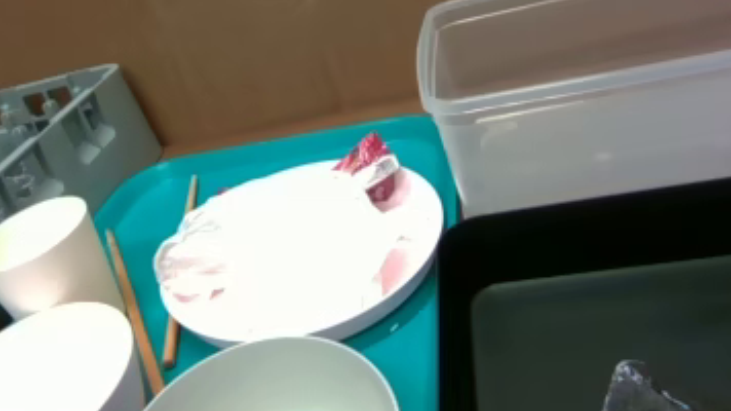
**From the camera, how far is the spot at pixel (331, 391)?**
roughly 31.2cm

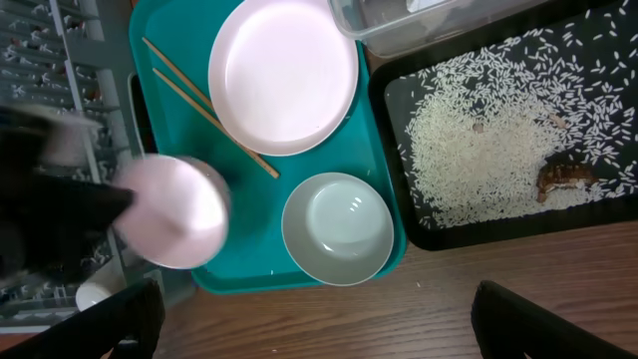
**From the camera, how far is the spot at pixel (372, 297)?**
roughly 37.9cm

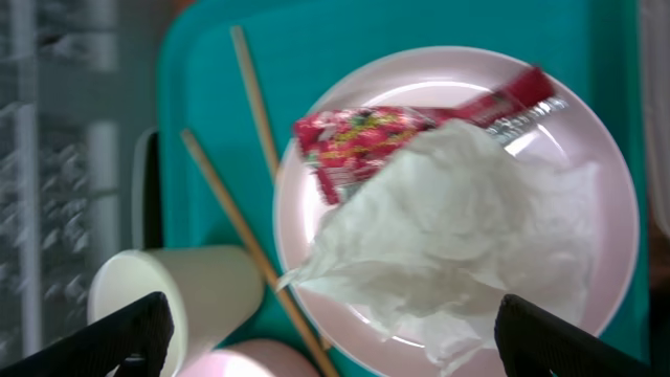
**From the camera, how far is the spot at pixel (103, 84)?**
roughly 23.6cm

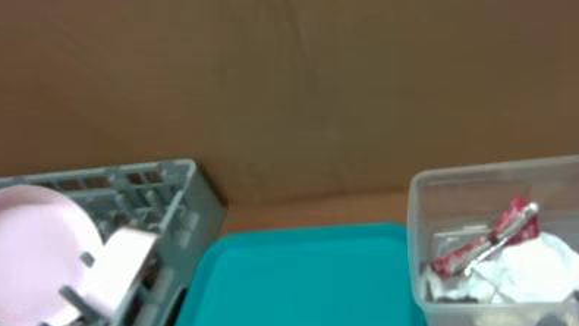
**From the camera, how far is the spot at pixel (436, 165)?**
roughly 63.7cm

